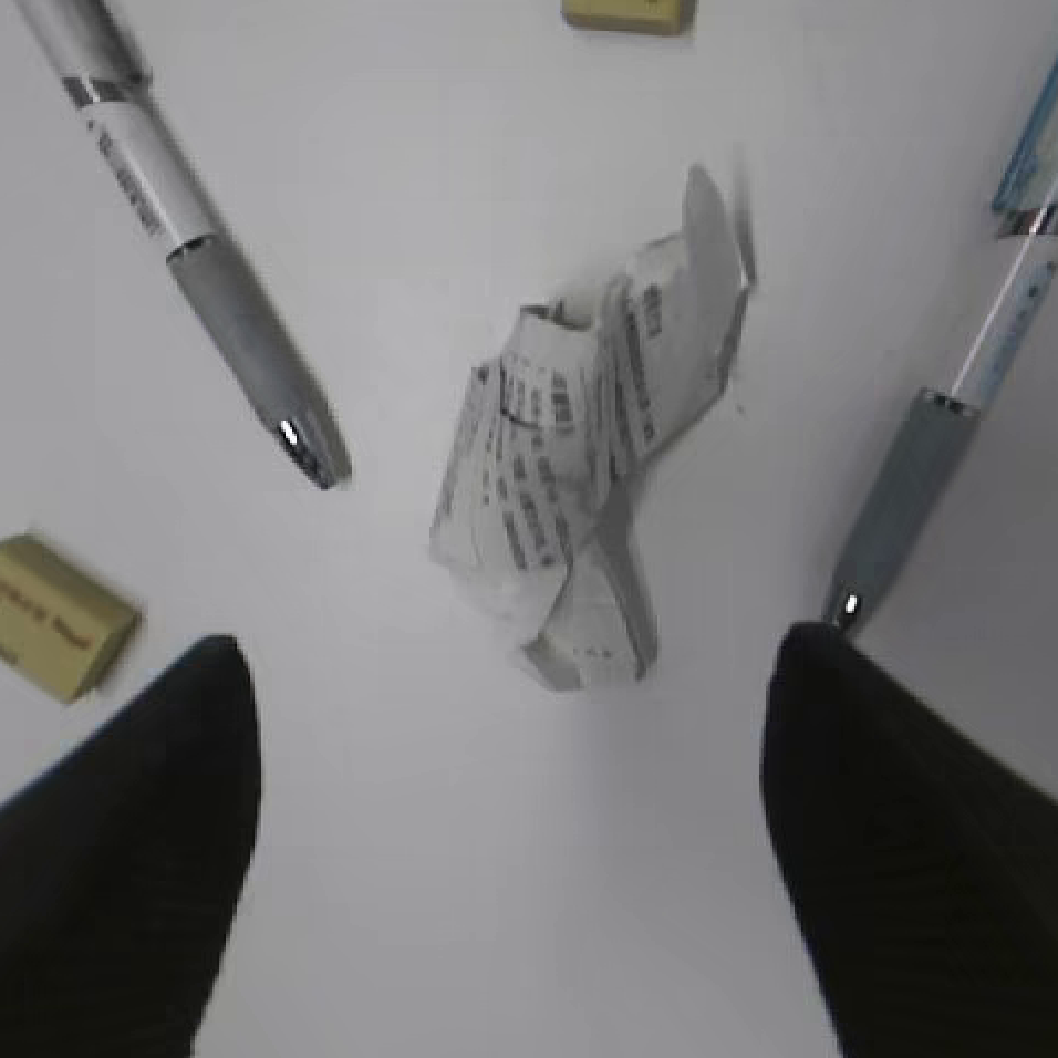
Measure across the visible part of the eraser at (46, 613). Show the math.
Real span ≈ 2.4 cm
Edge pixels: (10, 665), (78, 569)
Span in pixels = sqrt((78 - 10)^2 + (665 - 569)^2) = 118 px
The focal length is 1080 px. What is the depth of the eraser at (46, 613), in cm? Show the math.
Distance = focal length * real span / span in pixels = 1080 * 2.4 / 118 = 22.0 cm
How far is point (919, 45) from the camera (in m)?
0.195
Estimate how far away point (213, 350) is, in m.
0.223
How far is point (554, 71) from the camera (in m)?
0.206
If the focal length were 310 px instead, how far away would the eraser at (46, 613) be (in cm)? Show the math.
Distance = focal length * real span / span in pixels = 310 * 2.4 / 118 = 6.3 cm
